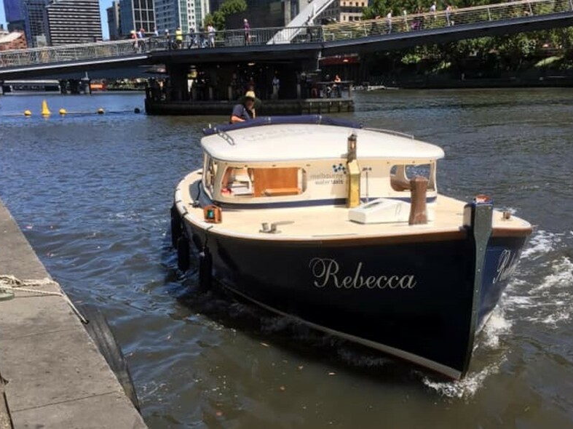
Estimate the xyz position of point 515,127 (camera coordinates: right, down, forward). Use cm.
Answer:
(1156, -440, 3280)

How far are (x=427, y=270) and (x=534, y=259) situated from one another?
5.57 metres

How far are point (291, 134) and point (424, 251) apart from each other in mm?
3796

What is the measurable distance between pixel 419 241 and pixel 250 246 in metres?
2.26

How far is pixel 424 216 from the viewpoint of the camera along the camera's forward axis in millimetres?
7661

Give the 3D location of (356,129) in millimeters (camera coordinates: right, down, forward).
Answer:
(1169, -1419, 10824)

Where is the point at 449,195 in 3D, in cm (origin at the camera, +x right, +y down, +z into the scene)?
(427, -49, 1696)

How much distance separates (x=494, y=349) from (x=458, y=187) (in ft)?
35.4

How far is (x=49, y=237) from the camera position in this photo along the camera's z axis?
46.3 ft

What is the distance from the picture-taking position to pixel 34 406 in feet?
14.6

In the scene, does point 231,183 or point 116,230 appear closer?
point 231,183

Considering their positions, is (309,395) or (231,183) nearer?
(309,395)

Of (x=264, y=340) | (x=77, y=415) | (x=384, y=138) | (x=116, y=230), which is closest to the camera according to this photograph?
(x=77, y=415)

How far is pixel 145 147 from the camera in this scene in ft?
102

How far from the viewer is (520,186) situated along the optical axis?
1802cm

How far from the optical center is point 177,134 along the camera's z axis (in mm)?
36442

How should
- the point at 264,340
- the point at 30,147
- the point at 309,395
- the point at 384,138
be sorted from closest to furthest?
the point at 309,395 → the point at 264,340 → the point at 384,138 → the point at 30,147

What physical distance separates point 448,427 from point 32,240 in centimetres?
1035

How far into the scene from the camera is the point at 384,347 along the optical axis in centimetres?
761

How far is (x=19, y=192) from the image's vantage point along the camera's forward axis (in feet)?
64.8

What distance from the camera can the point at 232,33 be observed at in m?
55.9

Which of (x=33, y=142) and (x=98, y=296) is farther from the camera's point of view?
(x=33, y=142)

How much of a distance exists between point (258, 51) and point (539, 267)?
39900 millimetres
